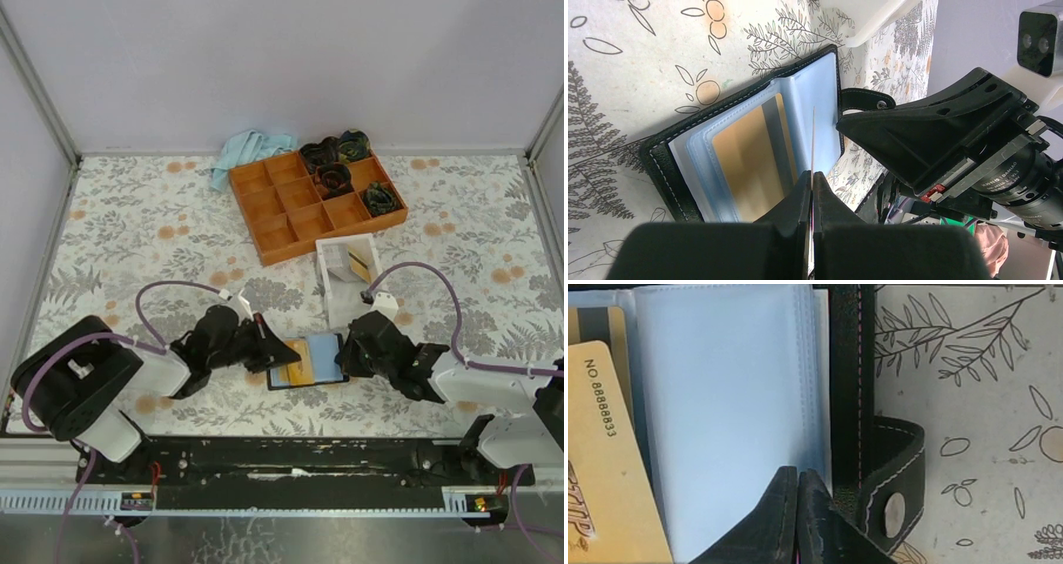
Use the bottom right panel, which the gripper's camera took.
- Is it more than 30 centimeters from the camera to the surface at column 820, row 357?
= no
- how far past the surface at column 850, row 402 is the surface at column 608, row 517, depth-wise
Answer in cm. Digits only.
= 2.7
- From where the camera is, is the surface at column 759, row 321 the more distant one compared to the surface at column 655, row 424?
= no
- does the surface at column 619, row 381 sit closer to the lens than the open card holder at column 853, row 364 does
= no
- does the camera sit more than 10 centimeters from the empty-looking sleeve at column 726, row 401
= yes
